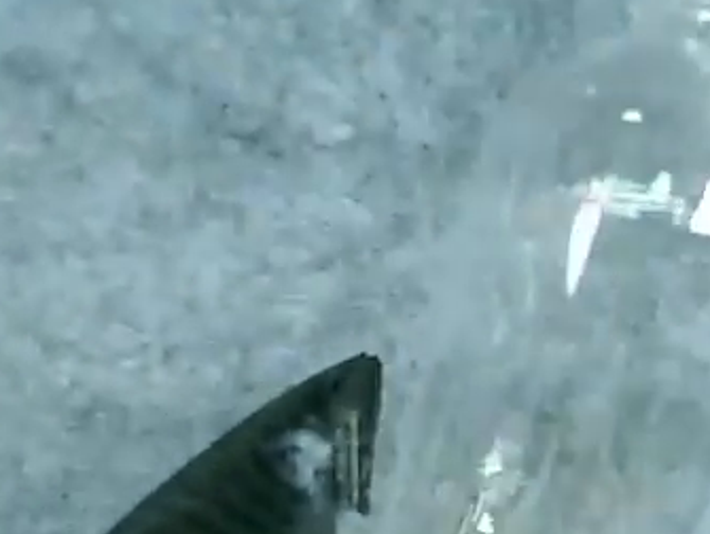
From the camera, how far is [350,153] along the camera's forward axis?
0.127 metres

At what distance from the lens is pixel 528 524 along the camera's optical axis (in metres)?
0.154

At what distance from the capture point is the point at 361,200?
5.12 inches

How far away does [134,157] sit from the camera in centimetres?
13.2

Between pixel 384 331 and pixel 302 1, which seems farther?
pixel 384 331

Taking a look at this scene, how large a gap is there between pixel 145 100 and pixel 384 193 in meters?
0.033

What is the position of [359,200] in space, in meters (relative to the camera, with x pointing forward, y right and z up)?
(0.130, 0.001, 0.009)

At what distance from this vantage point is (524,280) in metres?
0.132

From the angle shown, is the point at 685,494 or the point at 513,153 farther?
the point at 685,494

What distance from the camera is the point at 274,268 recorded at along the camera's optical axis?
13.8cm

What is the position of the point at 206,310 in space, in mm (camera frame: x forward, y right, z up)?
(143, -21, -6)

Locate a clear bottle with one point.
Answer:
(634, 274)

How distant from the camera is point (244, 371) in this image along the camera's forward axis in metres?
0.148

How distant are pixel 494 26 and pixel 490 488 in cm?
7.4

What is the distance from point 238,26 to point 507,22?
3.4cm

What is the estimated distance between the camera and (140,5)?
0.121 m
